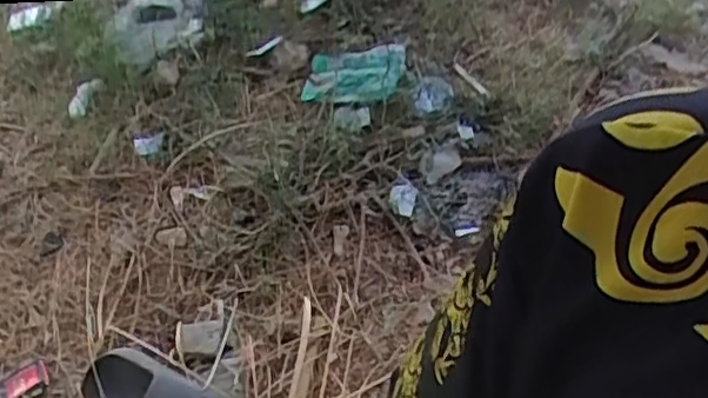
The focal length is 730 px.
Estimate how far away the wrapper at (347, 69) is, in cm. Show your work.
Endpoints: (304, 84), (405, 69)
True span ≈ 17.2 cm
Apparent span = √((405 − 304)² + (84 − 69)²) = 102 px
Depth = focal length × true span / apparent span = 730 × 17.2 / 102 = 123.1 cm
